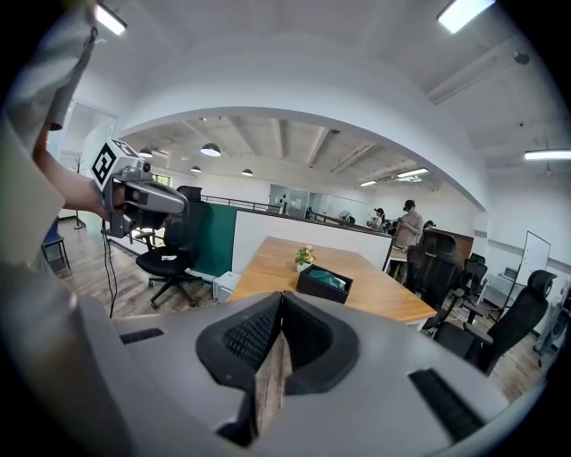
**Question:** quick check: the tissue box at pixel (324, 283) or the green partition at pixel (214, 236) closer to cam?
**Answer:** the tissue box

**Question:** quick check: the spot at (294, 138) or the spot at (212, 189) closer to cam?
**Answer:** the spot at (294, 138)

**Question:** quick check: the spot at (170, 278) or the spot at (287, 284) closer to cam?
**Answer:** the spot at (287, 284)

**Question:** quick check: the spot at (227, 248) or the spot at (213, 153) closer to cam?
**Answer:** the spot at (227, 248)

